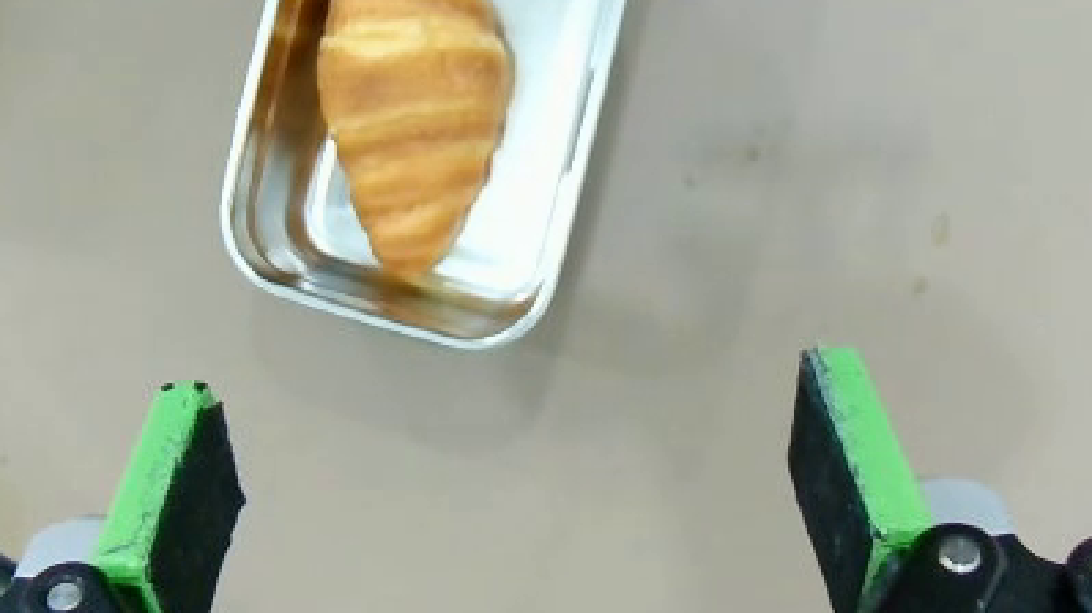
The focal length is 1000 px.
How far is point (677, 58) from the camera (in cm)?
37.7
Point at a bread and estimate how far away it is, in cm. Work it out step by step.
Location: (411, 58)
Edges: (318, 67), (504, 110)
Size in the image = sqrt((504 - 318)^2 + (110 - 67)^2) = 191 px
Real size: about 7.1 cm
Distance = focal length * real size / size in the image = 1000 * 7.1 / 191 = 37.2 cm
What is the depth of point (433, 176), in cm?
36.3
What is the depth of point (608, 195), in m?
0.381
